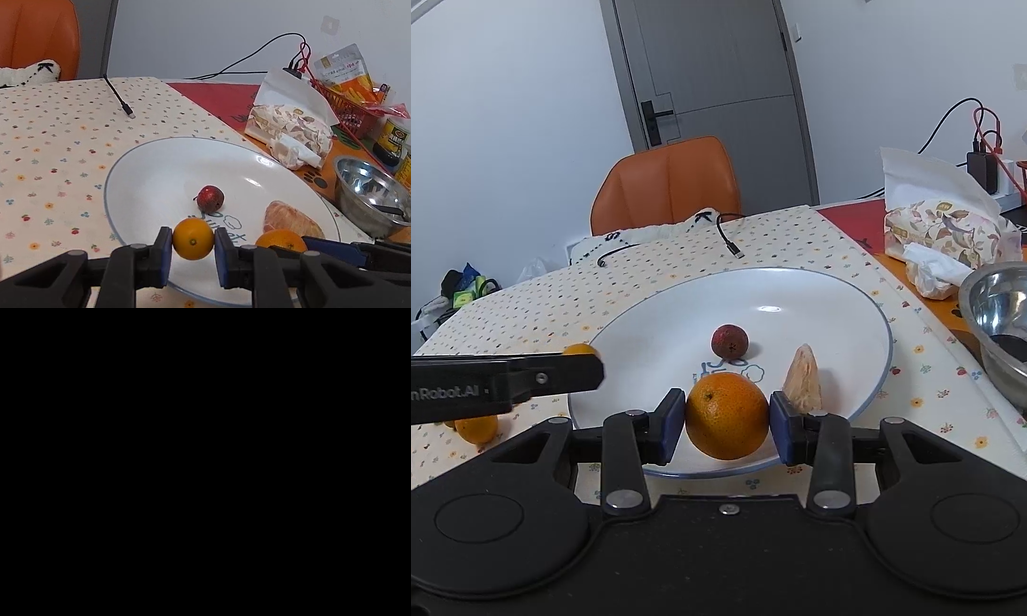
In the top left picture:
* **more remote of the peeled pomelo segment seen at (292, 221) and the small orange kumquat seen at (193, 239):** The peeled pomelo segment.
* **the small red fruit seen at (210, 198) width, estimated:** 1 inch.
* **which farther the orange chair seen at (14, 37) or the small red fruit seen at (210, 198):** The orange chair.
